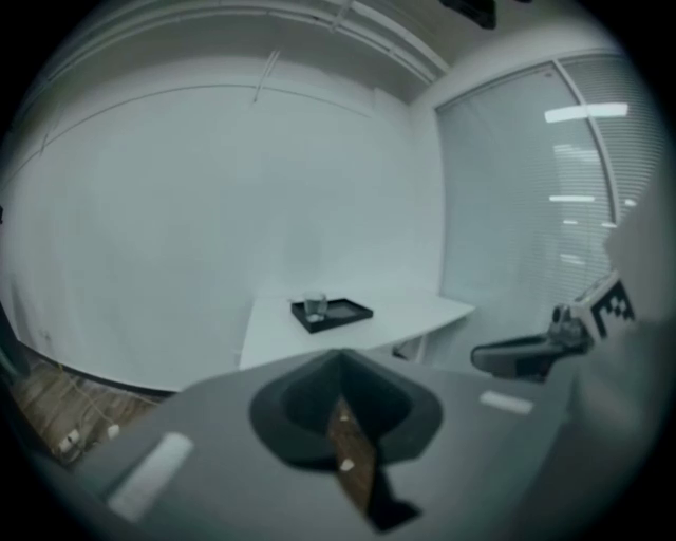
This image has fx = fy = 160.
- What depth does the camera see the cup at x=314, y=308 at? Roughly is fine.
- I'd say 55 cm.
- does the spot at pixel x=438, y=150 sit further than 200 cm away from the lens
Answer yes or no.
- no
- How far is the spot at pixel x=467, y=206 from me, looking through this camera? Roughly is fine.
- Somewhere near 84 cm.
